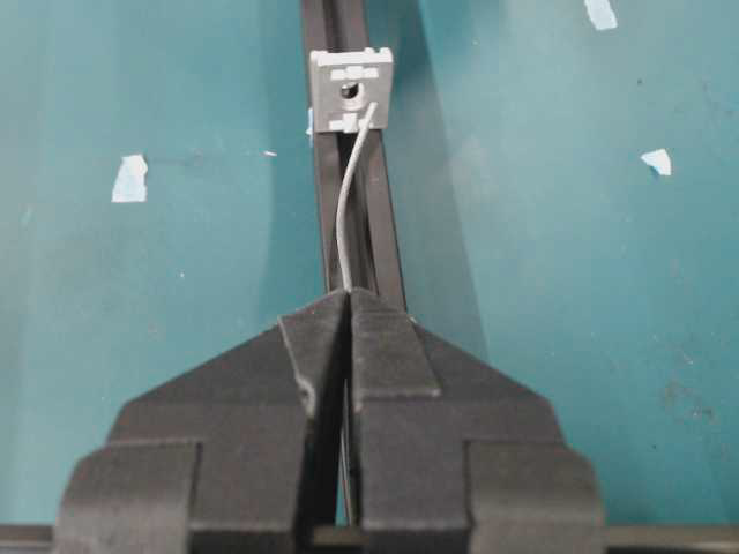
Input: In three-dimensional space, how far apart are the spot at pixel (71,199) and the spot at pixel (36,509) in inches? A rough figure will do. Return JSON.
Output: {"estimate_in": 4}
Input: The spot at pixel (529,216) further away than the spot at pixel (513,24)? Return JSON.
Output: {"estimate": false}
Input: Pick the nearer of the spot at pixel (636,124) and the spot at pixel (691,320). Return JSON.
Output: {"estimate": "spot at pixel (691,320)"}
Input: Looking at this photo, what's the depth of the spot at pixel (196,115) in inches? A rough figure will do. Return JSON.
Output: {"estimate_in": 10}
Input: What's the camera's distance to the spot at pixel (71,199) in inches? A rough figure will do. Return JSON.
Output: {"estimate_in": 9}
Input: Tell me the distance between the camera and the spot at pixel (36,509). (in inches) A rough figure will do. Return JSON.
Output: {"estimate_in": 8}
